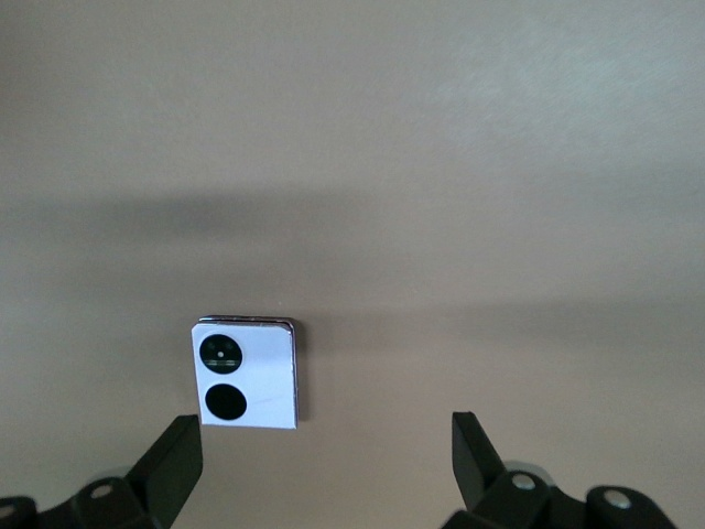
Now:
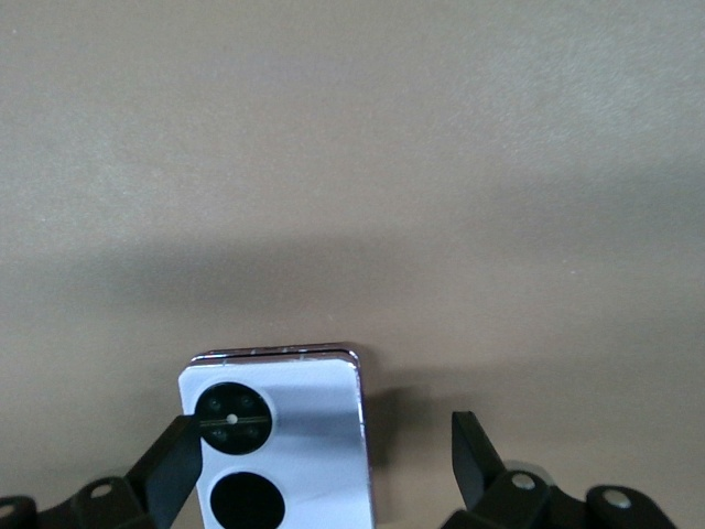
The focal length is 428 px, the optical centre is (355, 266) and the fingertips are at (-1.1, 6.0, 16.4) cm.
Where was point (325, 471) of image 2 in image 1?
[270, 387]
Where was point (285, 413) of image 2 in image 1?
[250, 354]
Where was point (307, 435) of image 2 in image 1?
[261, 367]
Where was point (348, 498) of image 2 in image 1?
[282, 403]
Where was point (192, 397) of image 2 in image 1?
[198, 340]
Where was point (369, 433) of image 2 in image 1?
[297, 367]
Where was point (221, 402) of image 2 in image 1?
[215, 345]
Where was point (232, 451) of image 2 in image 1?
[219, 371]
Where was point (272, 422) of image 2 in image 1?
[242, 358]
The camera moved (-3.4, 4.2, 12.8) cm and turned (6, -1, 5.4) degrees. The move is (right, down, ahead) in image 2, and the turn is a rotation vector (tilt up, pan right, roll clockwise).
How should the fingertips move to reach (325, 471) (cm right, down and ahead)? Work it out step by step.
Match in image 1: (270, 387)
Lens distortion: small
Corrected for the turn = (270, 387) rotated by (-6, 1, -5.4) degrees = (289, 444)
Parallax in x = 289 - 325 = -36 px
Pixels from centre = 289 - 355 = -66 px
Depth = (focal length × move right - pixels from centre × move ahead) / parallax = (428 × (-3.4) - (-66) × 12.8) / (-36) = (-1455.2 - (-844.8)) / (-36) = -610.4 / (-36) = 17.0 cm
Right of the camera = (x - centre x) × depth / focal length = (325 - 355) × 17.0 / 428 = -1.2 cm
Down from the camera = (y - centre y) × depth / focal length = (471 - 266) × 17.0 / 428 = 8.1 cm
Offset = (right, down, depth) - fingertips = (-1.2, 8.1, 17.0) - (-1.1, 6.0, 16.4) = (-0.1, 2.1, 0.6) cm
Would the fingertips close on that exact spot? no
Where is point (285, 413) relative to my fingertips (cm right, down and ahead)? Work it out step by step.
Match in image 1: (250, 354)
Lens distortion: small
Corrected for the turn = (250, 354) rotated by (-6, 1, -5.4) degrees = (266, 411)
Parallax in x = 266 - 285 = -19 px
Pixels from centre = 266 - 355 = -89 px
Depth = (focal length × move right - pixels from centre × move ahead) / parallax = (428 × (-3.4) - (-89) × 12.8) / (-19) = (-1455.2 - (-1139.2)) / (-19) = -316 / (-19) = 16.6 cm
Right of the camera = (x - centre x) × depth / focal length = (285 - 355) × 16.6 / 428 = -2.7 cm
Down from the camera = (y - centre y) × depth / focal length = (413 - 266) × 16.6 / 428 = 5.7 cm
Offset = (right, down, depth) - fingertips = (-2.7, 5.7, 16.6) - (-1.1, 6.0, 16.4) = (-1.6, -0.3, 0.2) cm
Would the fingertips close on that exact spot? yes
